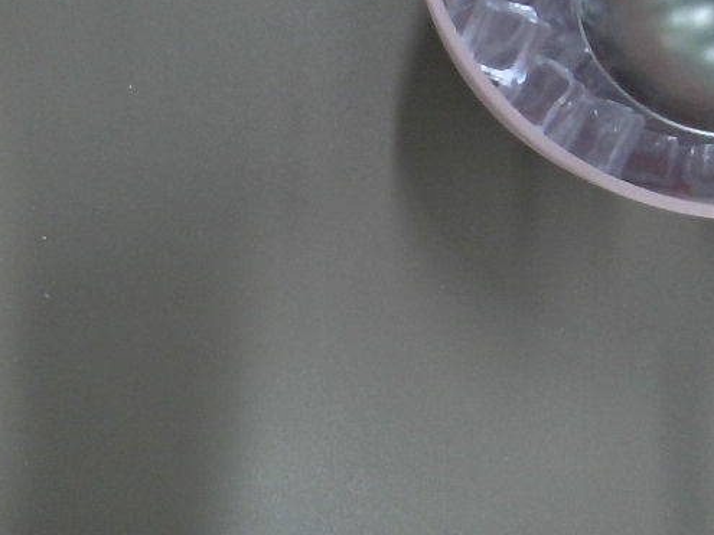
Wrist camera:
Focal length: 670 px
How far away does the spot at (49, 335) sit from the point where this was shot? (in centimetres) 28.9 centimetres
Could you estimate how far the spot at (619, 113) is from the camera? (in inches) 8.3 inches
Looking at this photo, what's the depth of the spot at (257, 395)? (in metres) 0.291 metres
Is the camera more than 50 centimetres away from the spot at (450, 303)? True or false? false
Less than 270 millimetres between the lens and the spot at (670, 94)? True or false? true
